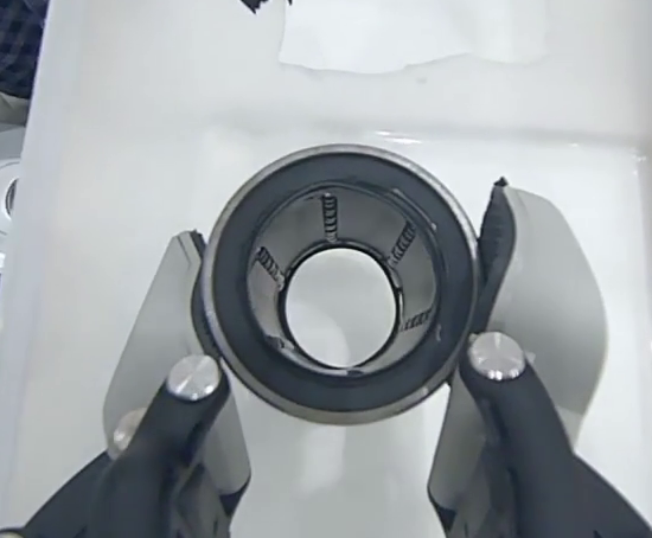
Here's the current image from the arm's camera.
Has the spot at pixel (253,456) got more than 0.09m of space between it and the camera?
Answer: Yes
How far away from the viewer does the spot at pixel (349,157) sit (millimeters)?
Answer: ~108mm
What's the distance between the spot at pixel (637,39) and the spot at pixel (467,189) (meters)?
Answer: ~0.078m
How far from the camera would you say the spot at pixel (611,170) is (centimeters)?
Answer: ~21.0cm
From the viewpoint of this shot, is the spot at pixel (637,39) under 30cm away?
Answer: Yes
